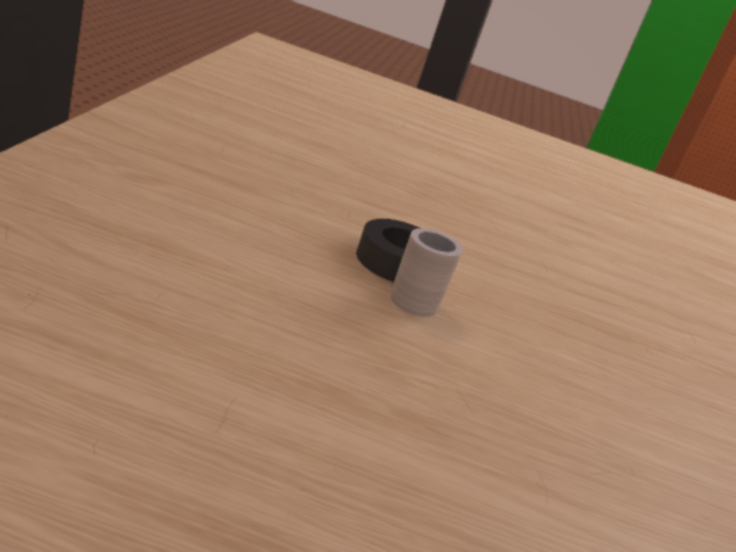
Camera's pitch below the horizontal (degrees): 27
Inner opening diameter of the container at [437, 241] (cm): 2.4
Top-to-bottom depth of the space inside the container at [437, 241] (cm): 4.1
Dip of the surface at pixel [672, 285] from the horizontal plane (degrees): 0
